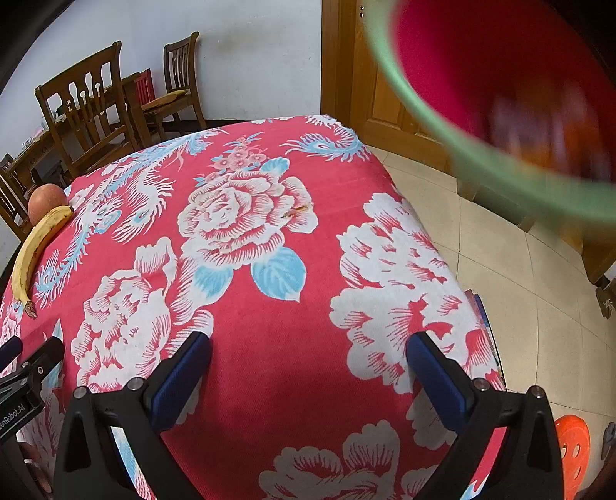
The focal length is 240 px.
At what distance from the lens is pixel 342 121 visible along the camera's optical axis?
1.25 meters

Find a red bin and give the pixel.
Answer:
(501, 77)

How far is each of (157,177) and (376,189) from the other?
23.9 cm

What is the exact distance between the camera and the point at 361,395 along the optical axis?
0.10 m

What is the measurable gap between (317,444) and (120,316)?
143 mm

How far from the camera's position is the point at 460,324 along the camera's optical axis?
118 millimetres

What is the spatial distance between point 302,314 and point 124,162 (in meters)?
0.37

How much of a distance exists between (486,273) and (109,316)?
1.12 metres

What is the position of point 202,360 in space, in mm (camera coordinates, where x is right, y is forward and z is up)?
(-51, 99, -45)

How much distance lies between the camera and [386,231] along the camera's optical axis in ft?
0.53

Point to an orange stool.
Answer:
(574, 442)

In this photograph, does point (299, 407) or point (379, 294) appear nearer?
point (299, 407)

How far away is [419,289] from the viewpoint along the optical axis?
0.13 m

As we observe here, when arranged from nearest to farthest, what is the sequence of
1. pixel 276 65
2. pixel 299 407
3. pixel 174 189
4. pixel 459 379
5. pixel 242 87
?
pixel 459 379, pixel 299 407, pixel 174 189, pixel 276 65, pixel 242 87

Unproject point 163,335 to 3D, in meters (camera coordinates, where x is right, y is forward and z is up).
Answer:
(-0.084, 0.114, -0.039)

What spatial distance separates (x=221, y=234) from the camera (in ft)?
0.52

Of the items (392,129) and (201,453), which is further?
(392,129)

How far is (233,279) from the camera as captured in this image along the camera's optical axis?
0.452ft

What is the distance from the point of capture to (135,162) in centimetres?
25.5
